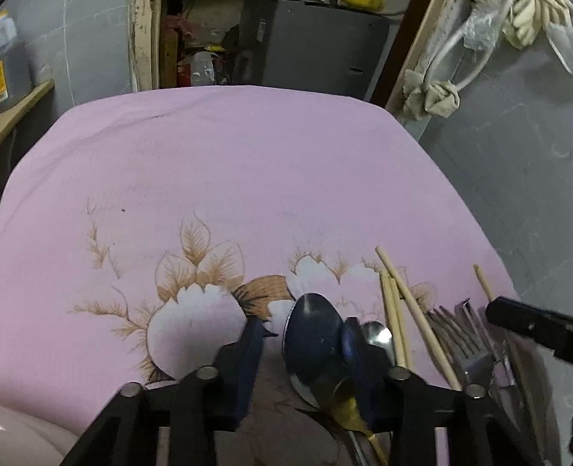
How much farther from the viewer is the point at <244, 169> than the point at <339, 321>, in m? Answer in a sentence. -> Depth-wise, the point at <244, 169> exceeds the point at <339, 321> by 0.075 metres.
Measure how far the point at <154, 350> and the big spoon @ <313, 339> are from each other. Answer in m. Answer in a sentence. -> The actual distance between the point at <154, 350> and the big spoon @ <313, 339> is close to 0.075 metres.
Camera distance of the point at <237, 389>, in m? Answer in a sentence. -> Measured from the camera, the point at <237, 389> is 0.070 metres away.
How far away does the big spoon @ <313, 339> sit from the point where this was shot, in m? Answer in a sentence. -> From where the picture was taken, the big spoon @ <313, 339> is about 0.107 metres away.
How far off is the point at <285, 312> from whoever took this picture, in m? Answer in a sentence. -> From the lens, the point at <285, 312> is about 0.126 metres away.
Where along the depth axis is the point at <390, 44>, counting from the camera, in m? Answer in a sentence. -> The point at <390, 44> appears at a camera distance of 0.822 metres.
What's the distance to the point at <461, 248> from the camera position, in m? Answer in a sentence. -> Measured from the camera, the point at <461, 248> is 0.189 metres away.
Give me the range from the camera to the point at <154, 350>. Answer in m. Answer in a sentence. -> Relative to the camera, the point at <154, 350> sits at a depth of 0.103 metres.
